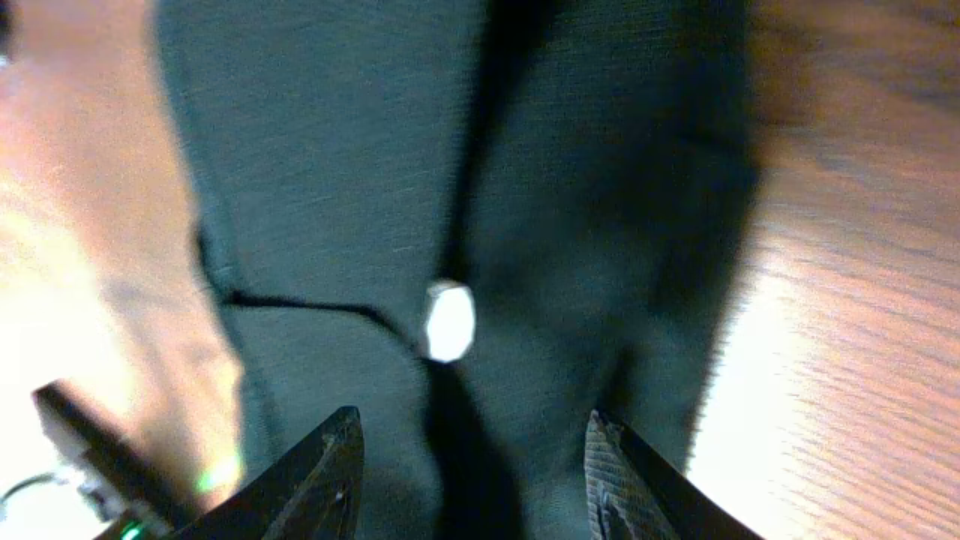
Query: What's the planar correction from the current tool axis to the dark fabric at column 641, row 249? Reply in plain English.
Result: I'd say 46 mm right and 19 mm up.
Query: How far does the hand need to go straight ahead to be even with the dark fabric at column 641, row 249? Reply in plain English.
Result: Estimated 55 mm.
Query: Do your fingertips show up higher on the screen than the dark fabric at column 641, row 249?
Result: No.
